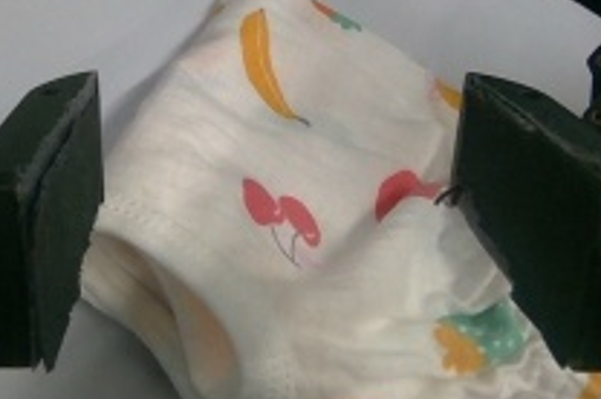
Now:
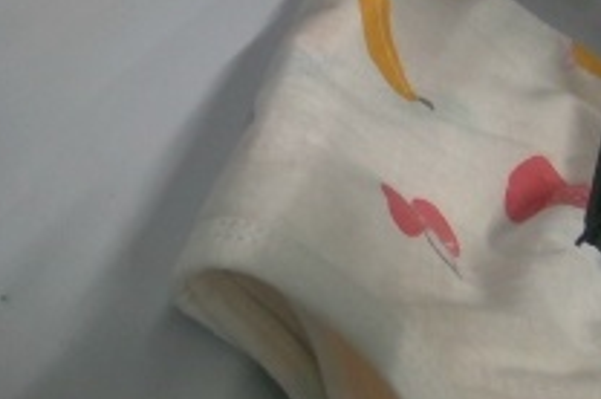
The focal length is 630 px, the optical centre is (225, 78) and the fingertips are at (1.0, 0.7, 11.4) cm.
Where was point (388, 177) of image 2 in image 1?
[259, 176]
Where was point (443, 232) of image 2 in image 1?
[306, 224]
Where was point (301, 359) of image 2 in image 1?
[162, 317]
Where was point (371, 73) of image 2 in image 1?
[250, 94]
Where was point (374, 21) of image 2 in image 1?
[254, 52]
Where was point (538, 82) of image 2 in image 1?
[410, 110]
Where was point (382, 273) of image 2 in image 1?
[242, 251]
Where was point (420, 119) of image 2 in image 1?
[296, 133]
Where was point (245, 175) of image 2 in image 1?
[120, 163]
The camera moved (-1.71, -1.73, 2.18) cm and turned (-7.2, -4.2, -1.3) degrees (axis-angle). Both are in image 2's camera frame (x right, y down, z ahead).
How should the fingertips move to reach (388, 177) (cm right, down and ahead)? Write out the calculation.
In image 1: (259, 176)
Lens distortion: small
Corrected for the turn = (259, 176) rotated by (7.2, 4.2, 1.3) degrees = (304, 98)
Disparity in x = 304 - 388 = -84 px
Pixels from centre = 304 - 225 = 79 px
Depth = (focal length * move right - pixels from centre * move ahead) / disparity = (630 * (-1.71) - 79 * 2.18) / (-84) = (-1077.3 - 172.22) / (-84) = -1249.52 / (-84) = 14.9 cm
Right of the camera = (x - centre x) * depth / focal length = (388 - 225) * 14.9 / 630 = 3.9 cm
Down from the camera = (y - centre y) * depth / focal length = (177 - 78) * 14.9 / 630 = 2.3 cm
Offset = (right, down, depth) - fingertips = (3.9, 2.3, 14.9) - (1.0, 0.7, 11.4) = (2.9, 1.6, 3.5) cm
Between the fingers? no
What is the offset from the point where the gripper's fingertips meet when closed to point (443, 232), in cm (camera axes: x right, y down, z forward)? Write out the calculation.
In image 1: (306, 224)
Lens distortion: small
Corrected for the turn = (306, 224) rotated by (7.2, 4.2, 1.3) degrees = (349, 146)
Disparity in x = 349 - 443 = -94 px
Pixels from centre = 349 - 225 = 124 px
Depth = (focal length * move right - pixels from centre * move ahead) / disparity = (630 * (-1.71) - 124 * 2.18) / (-94) = (-1077.3 - 270.32) / (-94) = -1347.62 / (-94) = 14.3 cm
Right of the camera = (x - centre x) * depth / focal length = (443 - 225) * 14.3 / 630 = 4.9 cm
Down from the camera = (y - centre y) * depth / focal length = (232 - 78) * 14.3 / 630 = 3.5 cm
Offset = (right, down, depth) - fingertips = (4.9, 3.5, 14.3) - (1.0, 0.7, 11.4) = (3.9, 2.8, 2.9) cm
Between the fingers? no
